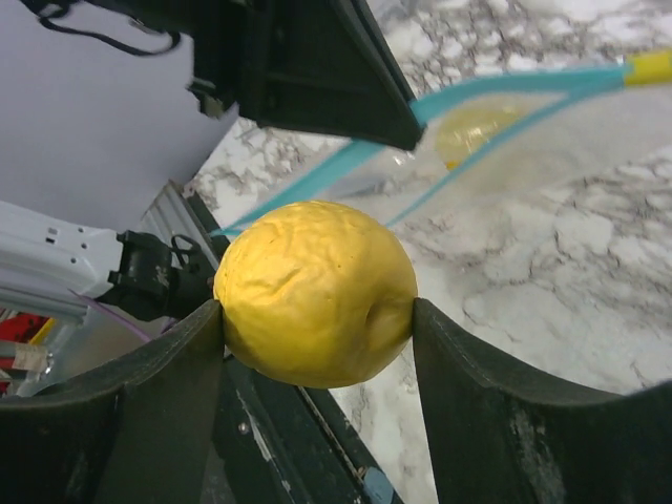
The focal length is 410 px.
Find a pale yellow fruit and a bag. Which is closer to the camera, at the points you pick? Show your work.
Pale yellow fruit: at (316, 288), depth ~ 12.1 cm
Bag: at (593, 123), depth ~ 34.6 cm
Depths: 12.1 < 34.6
Answer: pale yellow fruit
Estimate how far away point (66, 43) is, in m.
0.557
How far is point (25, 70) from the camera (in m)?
0.552
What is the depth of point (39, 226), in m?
0.387
